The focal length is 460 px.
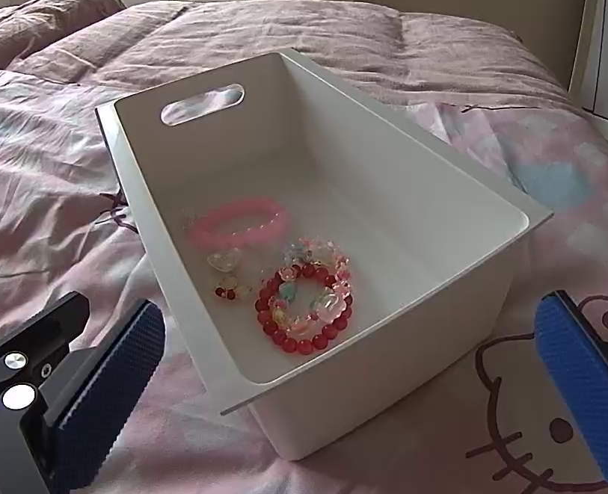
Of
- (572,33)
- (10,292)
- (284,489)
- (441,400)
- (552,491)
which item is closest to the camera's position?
(552,491)

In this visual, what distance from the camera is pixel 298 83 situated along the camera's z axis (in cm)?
37.8

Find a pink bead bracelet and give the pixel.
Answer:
[240, 224]

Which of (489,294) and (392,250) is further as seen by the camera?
(392,250)

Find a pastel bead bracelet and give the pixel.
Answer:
(315,262)

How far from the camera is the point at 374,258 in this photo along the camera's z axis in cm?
33.7

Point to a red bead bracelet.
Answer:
(304,317)

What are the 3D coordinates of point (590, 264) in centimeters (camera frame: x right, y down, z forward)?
(19.7, 2.0, 27.6)

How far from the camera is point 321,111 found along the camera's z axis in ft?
1.19

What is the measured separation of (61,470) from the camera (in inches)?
2.78

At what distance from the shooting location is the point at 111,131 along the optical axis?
30.7 centimetres

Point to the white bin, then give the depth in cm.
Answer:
(430, 267), 30.9 cm

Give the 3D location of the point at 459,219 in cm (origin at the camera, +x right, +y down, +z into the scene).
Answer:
(9.2, -1.5, 26.1)

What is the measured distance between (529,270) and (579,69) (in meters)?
1.50

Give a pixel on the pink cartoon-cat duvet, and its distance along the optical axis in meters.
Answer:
[539,424], 0.213 meters

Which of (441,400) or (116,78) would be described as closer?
(441,400)

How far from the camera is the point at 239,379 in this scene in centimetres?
16.7

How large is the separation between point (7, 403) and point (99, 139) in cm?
44.3

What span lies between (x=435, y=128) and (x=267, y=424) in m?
0.36

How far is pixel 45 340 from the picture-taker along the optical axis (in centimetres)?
13.6

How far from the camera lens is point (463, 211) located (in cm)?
25.6

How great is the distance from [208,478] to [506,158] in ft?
1.17
